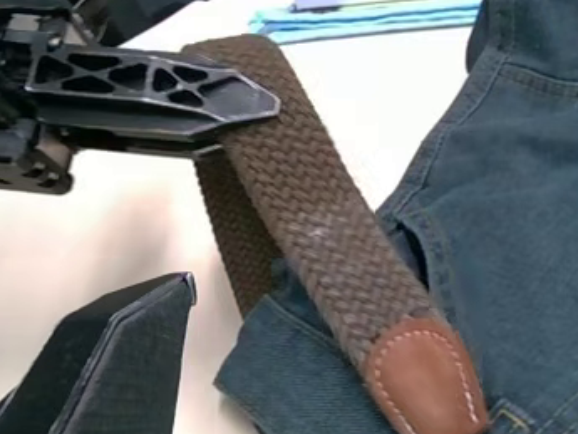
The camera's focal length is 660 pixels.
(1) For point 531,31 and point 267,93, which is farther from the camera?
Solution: It's point 531,31.
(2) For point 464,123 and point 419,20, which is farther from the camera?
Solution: It's point 419,20.
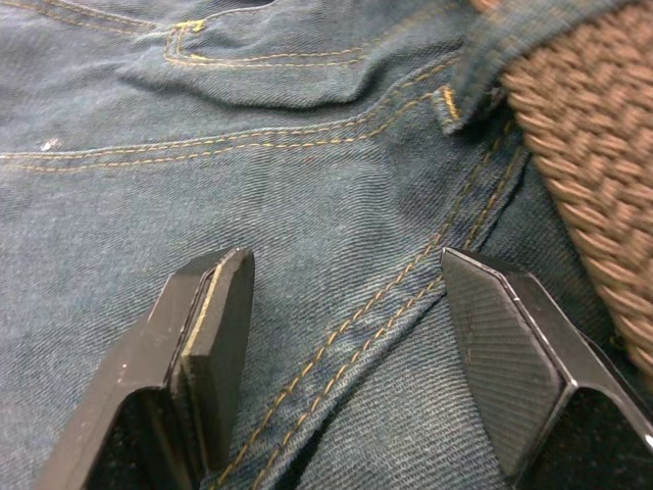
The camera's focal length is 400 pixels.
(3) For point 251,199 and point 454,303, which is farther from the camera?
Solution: It's point 251,199.
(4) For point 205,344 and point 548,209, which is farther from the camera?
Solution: It's point 548,209.
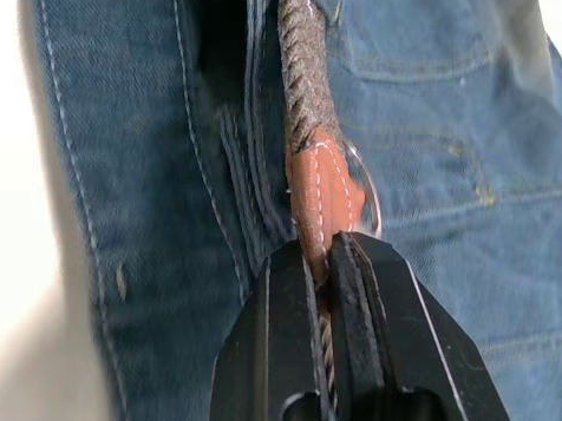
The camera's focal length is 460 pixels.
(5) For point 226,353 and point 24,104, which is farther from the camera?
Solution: It's point 24,104.
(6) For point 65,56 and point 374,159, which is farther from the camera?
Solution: It's point 374,159.
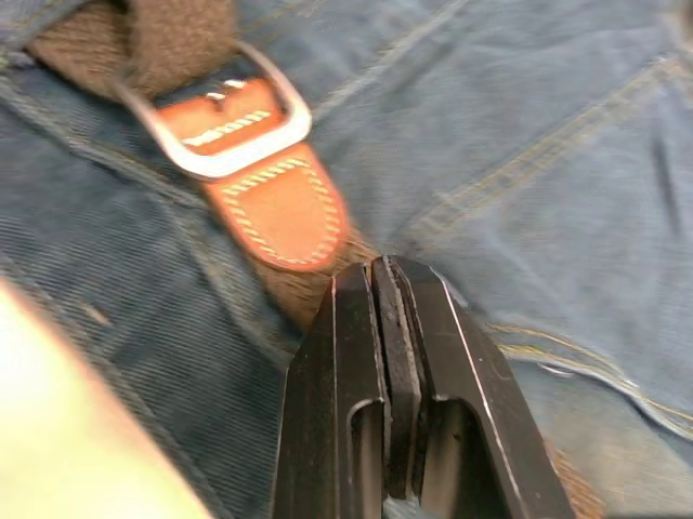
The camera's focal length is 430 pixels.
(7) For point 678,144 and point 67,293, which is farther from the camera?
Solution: It's point 678,144.
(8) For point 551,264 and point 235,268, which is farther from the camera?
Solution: It's point 551,264.
